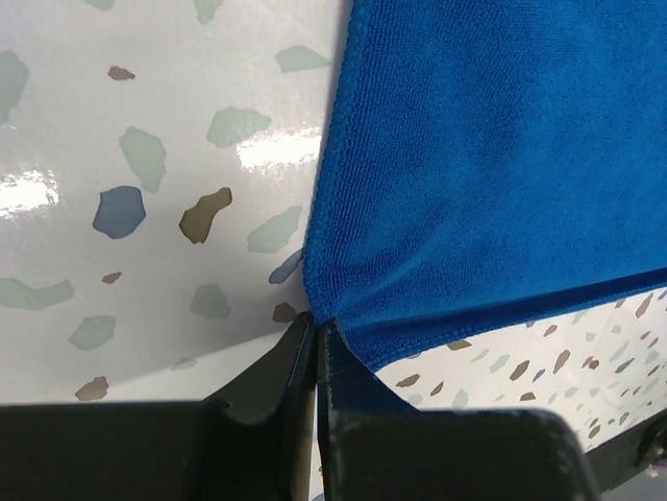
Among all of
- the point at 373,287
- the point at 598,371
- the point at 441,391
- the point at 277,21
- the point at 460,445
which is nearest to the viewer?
the point at 460,445

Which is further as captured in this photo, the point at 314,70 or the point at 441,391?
the point at 441,391

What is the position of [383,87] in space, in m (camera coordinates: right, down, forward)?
(0.012, -0.048, 0.118)

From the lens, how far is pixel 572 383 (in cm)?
29.0

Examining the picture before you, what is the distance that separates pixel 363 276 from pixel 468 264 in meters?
0.049

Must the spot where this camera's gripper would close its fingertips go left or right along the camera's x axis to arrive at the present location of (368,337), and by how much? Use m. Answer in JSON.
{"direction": "right", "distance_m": 0.019}

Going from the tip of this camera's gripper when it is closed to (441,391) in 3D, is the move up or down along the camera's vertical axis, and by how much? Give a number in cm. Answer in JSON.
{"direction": "down", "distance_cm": 5.1}

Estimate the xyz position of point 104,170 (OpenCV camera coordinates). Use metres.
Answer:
(-0.060, -0.021, 0.102)

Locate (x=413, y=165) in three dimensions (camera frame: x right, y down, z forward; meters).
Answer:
(0.024, -0.029, 0.134)

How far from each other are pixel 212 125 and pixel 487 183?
9.9 centimetres

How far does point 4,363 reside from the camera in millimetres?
115

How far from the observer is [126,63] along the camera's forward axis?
0.093 meters

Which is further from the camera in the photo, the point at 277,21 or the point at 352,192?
the point at 352,192

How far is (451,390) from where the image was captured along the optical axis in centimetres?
22.5

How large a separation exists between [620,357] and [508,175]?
23.7 cm

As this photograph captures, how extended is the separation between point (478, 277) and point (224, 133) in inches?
4.64

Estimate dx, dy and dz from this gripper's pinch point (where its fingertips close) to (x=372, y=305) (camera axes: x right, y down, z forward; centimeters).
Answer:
(2.0, -0.5, 0.7)

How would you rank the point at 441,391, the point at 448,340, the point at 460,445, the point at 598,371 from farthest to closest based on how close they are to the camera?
the point at 598,371 → the point at 441,391 → the point at 448,340 → the point at 460,445

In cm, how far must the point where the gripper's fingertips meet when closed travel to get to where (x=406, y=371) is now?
7.2

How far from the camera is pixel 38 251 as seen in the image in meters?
0.105

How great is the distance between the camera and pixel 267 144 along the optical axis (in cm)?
11.6

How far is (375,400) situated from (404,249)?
81 mm

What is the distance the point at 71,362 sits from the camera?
12.4cm

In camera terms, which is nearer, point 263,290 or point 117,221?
point 117,221

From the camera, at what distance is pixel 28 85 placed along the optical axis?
88 mm

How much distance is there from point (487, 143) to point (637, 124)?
81 mm

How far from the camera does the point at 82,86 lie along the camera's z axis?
91mm
